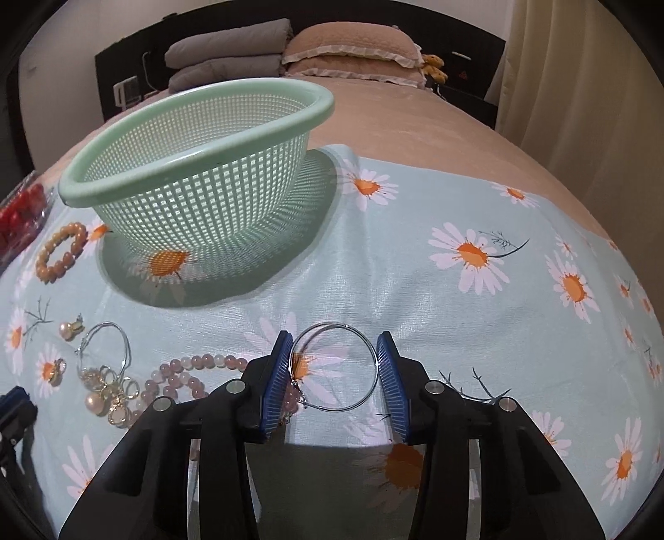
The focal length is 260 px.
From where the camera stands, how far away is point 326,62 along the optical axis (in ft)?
2.927

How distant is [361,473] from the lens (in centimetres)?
7.8

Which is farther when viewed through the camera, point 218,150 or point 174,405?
point 218,150

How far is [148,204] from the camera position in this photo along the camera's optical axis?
0.293 feet

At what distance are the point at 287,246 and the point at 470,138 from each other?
435mm

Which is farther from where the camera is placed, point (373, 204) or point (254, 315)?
point (373, 204)

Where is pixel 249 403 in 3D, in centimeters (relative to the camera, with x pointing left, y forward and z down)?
(2.5, 6.8, 3.9)

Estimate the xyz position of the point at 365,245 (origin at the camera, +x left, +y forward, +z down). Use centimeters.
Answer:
(-2.0, 15.2, -1.9)

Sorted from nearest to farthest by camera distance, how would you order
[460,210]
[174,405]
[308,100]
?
[174,405]
[308,100]
[460,210]

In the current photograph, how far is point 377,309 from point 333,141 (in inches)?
8.76

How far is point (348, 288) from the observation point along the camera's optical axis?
0.134 meters

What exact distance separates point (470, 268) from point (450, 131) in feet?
1.238

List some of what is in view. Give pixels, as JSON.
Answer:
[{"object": "silver hoop", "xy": [366, 398]}]

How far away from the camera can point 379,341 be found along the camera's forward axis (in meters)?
0.113

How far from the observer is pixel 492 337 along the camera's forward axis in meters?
0.116

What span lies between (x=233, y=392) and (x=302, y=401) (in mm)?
39

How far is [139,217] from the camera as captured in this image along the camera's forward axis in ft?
0.314

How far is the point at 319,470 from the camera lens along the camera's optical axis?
79 millimetres
